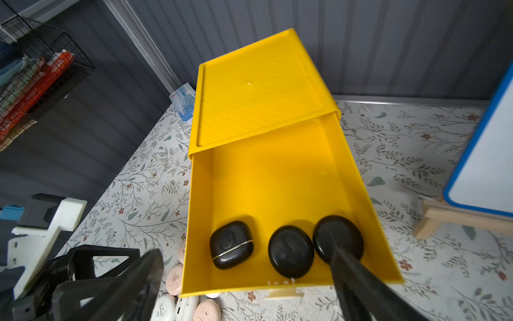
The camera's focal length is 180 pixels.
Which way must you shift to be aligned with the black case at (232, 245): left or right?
left

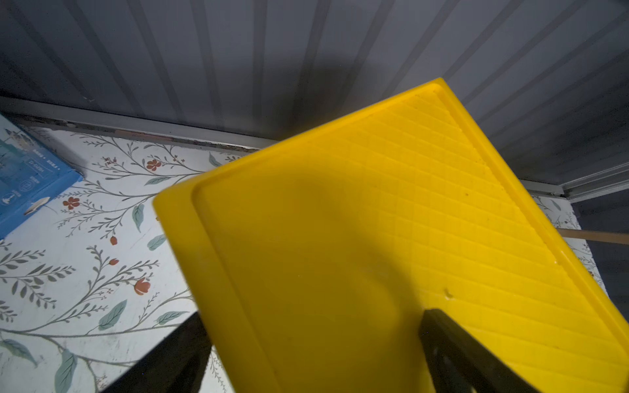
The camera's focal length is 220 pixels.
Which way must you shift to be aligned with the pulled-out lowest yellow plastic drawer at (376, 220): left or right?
right

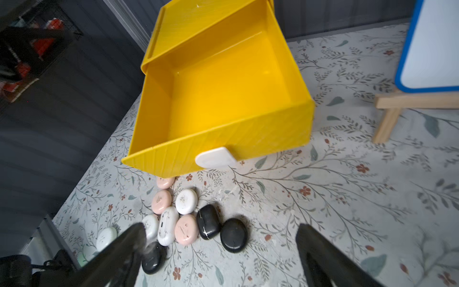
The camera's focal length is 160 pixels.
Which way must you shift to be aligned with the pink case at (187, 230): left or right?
left

